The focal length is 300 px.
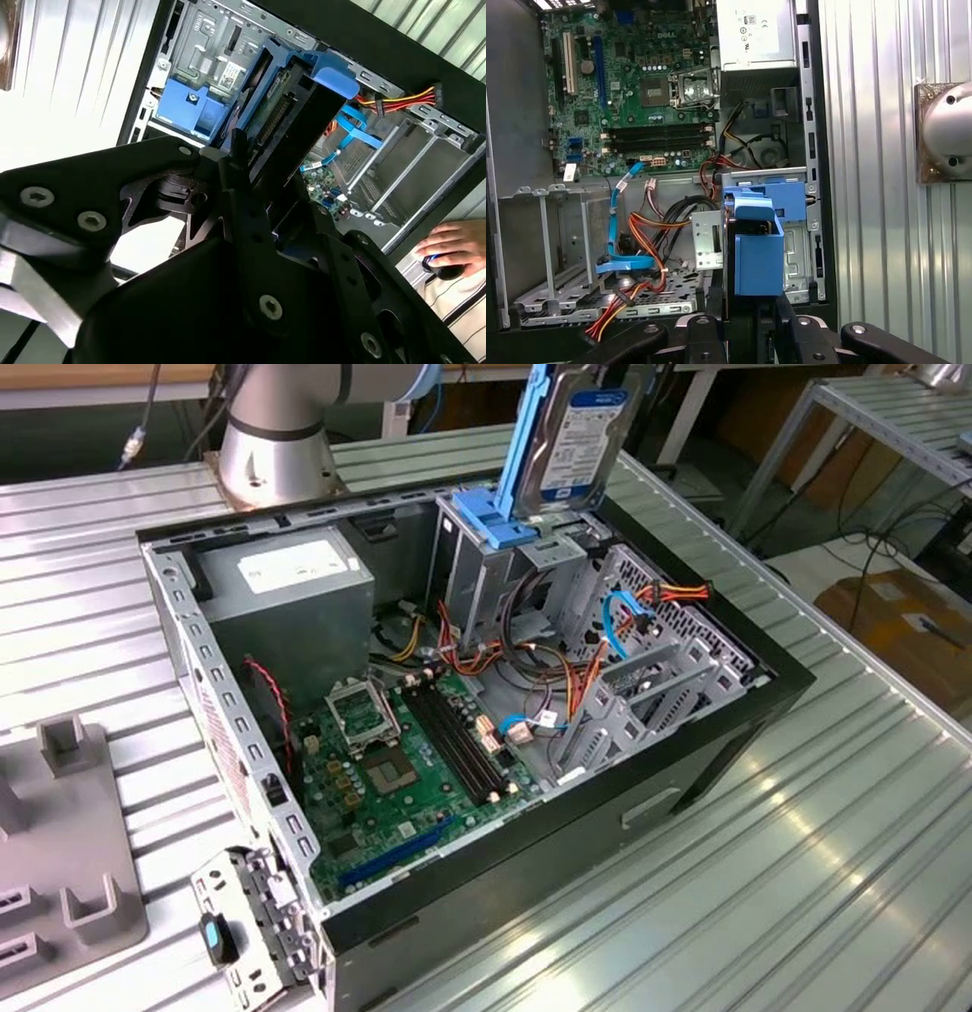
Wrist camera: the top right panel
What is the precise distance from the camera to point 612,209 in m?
0.385

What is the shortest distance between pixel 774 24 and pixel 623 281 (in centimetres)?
36.4

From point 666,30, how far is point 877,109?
1.145 ft

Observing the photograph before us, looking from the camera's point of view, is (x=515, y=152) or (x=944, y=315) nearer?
(x=515, y=152)

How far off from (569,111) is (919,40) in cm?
55.4

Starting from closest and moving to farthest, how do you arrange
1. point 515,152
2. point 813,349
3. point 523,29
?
point 813,349 < point 515,152 < point 523,29

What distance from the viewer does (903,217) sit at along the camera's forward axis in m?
0.483

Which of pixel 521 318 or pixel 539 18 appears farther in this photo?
pixel 539 18

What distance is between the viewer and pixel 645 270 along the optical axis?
1.314 feet

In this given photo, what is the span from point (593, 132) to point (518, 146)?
100 millimetres

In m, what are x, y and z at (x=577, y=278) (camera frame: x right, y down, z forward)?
(-0.191, 0.117, 0.375)

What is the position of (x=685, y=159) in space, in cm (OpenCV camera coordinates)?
(-6.5, -3.9, 44.7)

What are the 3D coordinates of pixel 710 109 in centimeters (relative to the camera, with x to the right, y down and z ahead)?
(-2.8, -11.4, 44.6)

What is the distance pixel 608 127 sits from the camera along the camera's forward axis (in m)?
0.432

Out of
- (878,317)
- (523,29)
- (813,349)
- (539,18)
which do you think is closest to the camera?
(813,349)

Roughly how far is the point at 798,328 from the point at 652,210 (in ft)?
1.239

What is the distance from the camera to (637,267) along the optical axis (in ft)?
0.993

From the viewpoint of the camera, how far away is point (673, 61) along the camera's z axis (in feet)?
1.451

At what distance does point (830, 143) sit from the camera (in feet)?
1.571

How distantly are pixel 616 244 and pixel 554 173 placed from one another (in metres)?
0.158

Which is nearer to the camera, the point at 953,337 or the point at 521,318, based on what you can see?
the point at 521,318

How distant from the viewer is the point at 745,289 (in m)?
0.123

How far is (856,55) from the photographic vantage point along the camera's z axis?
1.554 ft
